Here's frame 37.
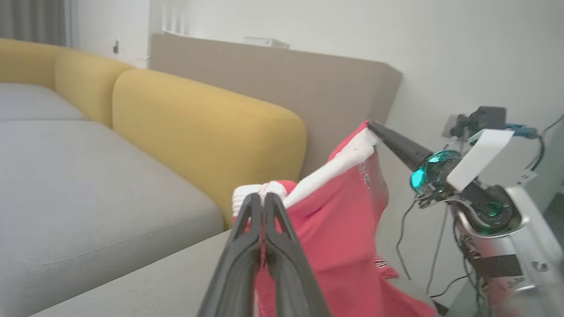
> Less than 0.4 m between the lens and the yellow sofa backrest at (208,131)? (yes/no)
No.
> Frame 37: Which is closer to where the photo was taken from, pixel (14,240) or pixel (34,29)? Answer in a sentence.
Pretty sure it's pixel (14,240).
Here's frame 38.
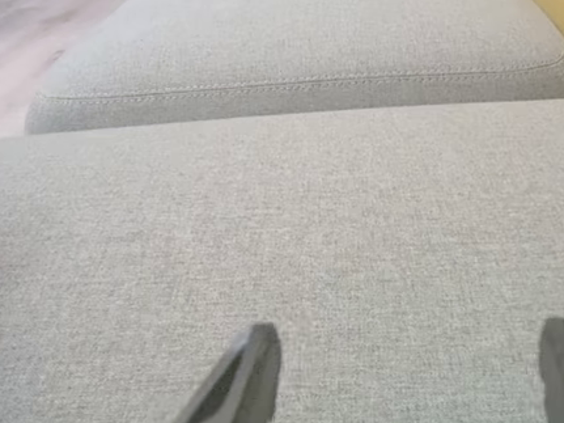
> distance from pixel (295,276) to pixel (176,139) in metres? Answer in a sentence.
I'd say 0.18 m.
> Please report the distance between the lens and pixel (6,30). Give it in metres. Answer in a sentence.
The camera is 2.52 m from pixel (6,30).
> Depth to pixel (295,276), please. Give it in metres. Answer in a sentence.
It's roughly 0.25 m from the lens.
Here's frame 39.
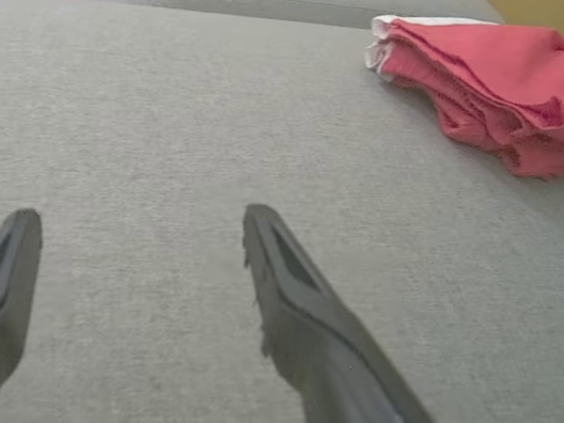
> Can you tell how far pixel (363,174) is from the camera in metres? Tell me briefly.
0.30 m or so.
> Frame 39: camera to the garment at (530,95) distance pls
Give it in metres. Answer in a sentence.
I'd estimate 0.35 m.
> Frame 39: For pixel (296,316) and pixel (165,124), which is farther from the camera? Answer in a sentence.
The more distant is pixel (165,124).
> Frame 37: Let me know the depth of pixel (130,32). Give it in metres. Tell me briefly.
Approximately 1.81 m.
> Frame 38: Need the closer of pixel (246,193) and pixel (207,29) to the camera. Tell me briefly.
Pixel (246,193), I think.
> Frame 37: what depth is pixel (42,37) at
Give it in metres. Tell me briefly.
Looks like 2.60 m.
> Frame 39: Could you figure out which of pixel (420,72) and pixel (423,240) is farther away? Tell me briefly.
Looks like pixel (420,72).
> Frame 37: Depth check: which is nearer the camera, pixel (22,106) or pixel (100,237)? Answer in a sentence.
Pixel (100,237) is closer to the camera.
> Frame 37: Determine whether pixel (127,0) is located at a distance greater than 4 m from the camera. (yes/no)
No.
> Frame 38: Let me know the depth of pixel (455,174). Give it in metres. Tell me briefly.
About 0.31 m from the camera.
